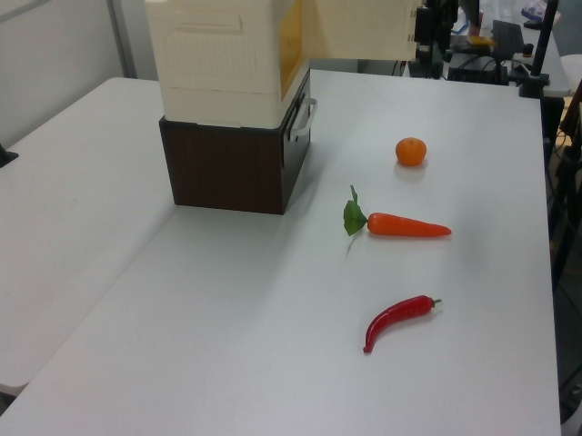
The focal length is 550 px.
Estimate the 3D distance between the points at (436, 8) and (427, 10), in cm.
2.8
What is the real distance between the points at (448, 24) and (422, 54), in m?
0.101
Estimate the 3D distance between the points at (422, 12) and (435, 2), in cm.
3.4
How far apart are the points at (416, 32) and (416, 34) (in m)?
0.005
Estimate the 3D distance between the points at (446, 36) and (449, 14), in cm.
5.9
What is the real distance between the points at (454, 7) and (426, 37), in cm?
13.4
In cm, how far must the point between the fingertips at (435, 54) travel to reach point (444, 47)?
4.4
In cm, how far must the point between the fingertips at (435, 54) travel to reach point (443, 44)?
4.4
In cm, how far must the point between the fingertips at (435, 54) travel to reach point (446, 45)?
4.5
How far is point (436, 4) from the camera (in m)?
0.985
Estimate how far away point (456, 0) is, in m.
1.054
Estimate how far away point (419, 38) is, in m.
0.996
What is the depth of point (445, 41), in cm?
109.1
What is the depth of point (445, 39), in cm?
108.9
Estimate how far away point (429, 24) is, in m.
0.976
